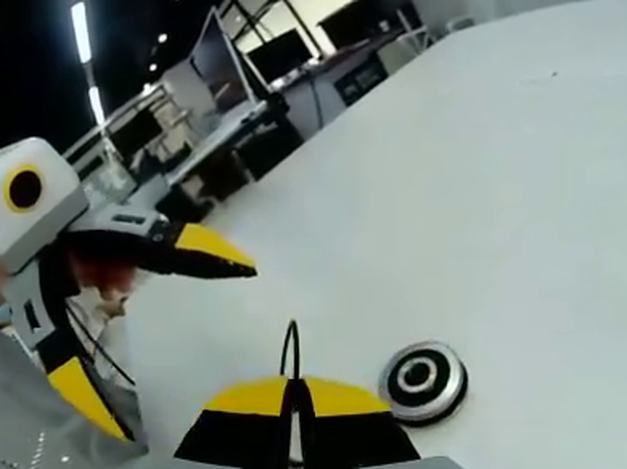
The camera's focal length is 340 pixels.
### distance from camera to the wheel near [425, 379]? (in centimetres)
Roughly 14.2 cm.

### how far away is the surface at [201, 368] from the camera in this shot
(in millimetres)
I'd estimate 268 mm.

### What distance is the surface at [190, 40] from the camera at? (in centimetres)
The camera is 381.6 cm from the surface at [190, 40].

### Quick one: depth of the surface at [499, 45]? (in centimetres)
About 54.9 cm.

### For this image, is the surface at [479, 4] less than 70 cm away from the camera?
No

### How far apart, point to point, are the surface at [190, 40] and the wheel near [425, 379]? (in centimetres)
It's about 483.8 cm.

